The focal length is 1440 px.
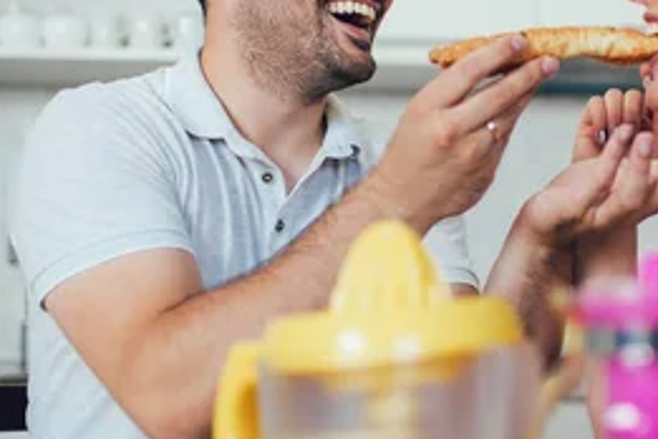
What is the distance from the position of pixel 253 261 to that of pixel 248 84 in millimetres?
288

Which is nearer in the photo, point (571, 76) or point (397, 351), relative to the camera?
point (397, 351)

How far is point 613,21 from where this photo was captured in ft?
9.89

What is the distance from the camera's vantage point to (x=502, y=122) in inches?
58.8

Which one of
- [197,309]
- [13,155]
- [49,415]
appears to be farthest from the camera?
[13,155]

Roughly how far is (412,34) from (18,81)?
845mm

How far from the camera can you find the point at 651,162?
1469 mm

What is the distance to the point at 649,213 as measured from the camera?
4.86 feet

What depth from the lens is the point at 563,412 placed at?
1.85 metres

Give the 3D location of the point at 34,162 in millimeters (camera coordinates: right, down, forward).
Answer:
(-338, -66, 1695)

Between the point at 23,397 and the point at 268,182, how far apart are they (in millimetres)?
425

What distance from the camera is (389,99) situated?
3289 millimetres

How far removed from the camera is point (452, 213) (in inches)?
60.8

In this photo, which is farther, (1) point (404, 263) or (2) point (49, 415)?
(2) point (49, 415)

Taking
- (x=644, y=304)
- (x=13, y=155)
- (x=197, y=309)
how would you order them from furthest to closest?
(x=13, y=155), (x=197, y=309), (x=644, y=304)

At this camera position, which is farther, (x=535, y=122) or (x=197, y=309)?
(x=535, y=122)

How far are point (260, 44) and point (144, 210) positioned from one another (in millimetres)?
487

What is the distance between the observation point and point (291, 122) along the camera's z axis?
197 centimetres

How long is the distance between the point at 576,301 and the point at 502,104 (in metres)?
0.81

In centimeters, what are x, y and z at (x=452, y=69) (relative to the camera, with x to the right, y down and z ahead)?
(12, -15, 143)

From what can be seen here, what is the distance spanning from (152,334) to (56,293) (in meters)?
0.17

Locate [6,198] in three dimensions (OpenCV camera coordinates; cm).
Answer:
(-68, -5, 314)

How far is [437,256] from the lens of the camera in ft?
6.39
